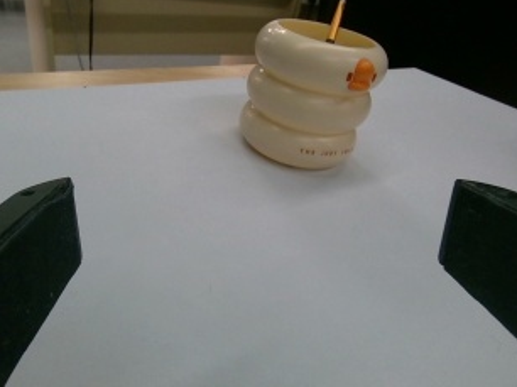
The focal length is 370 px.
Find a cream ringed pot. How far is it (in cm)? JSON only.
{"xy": [313, 97], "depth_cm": 26.5}
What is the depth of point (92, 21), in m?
1.40
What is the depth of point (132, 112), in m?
0.34
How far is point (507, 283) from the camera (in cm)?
7.3
